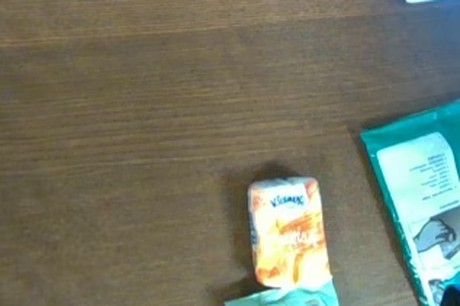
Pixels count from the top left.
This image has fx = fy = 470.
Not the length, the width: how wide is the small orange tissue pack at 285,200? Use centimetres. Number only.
5.3
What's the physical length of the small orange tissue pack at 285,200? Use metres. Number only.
0.079
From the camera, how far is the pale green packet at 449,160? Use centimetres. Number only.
38.0
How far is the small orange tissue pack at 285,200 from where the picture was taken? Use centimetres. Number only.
34.8
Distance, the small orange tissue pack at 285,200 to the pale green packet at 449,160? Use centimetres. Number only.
14.5
